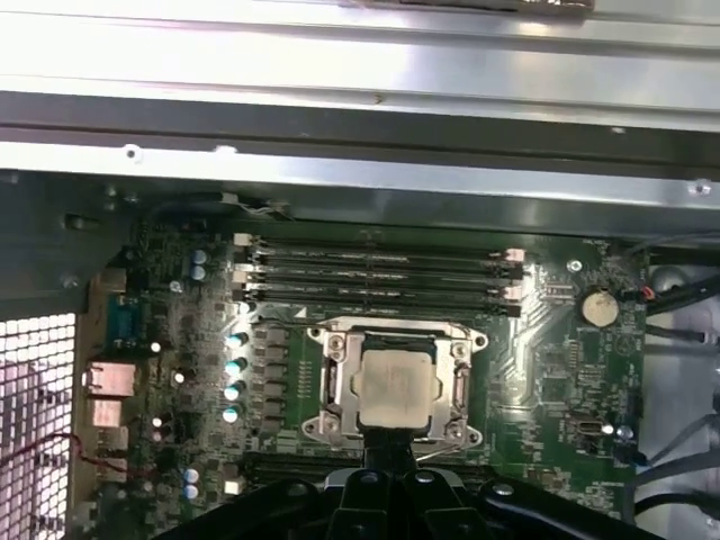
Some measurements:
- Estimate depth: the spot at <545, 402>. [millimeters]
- 256 millimeters
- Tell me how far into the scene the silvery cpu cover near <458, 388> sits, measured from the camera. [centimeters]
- 25.0 centimeters
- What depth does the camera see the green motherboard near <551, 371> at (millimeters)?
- 256 millimeters
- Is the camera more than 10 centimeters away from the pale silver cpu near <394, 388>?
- yes
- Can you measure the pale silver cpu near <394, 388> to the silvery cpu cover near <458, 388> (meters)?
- 0.036 meters
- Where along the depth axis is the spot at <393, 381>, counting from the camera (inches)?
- 9.7 inches
